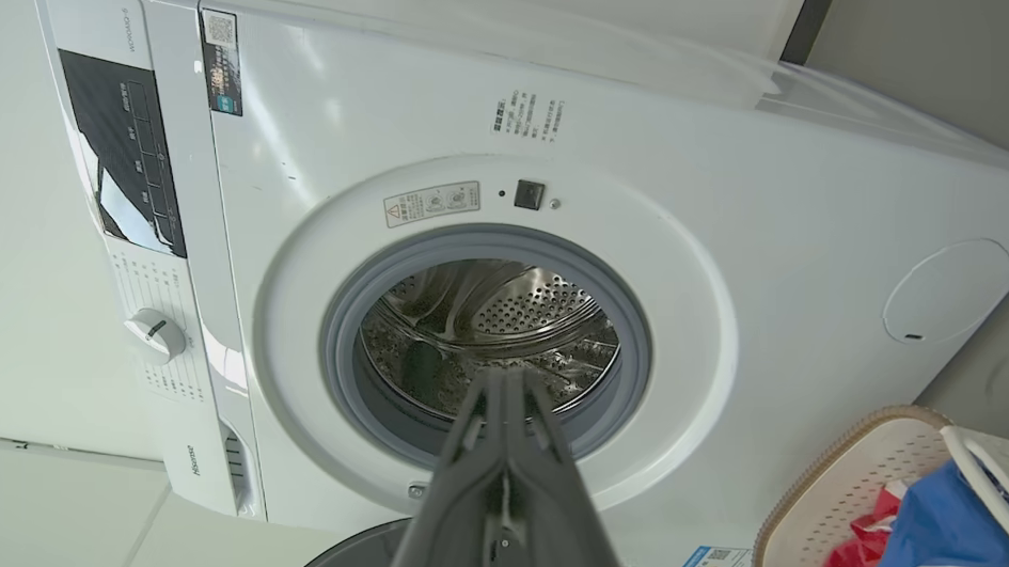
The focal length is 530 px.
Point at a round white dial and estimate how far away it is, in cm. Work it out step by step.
Location: (153, 327)
Opposite edges: (139, 310), (171, 358)
Size in the image = √((171 - 139)² + (358 - 310)²) = 58 px
Real size ≈ 5.3 cm
Distance = focal length × real size / size in the image = 530 × 5.3 / 58 = 48.4 cm
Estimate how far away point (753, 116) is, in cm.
36.8
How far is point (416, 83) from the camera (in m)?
0.356
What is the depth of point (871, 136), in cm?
38.0
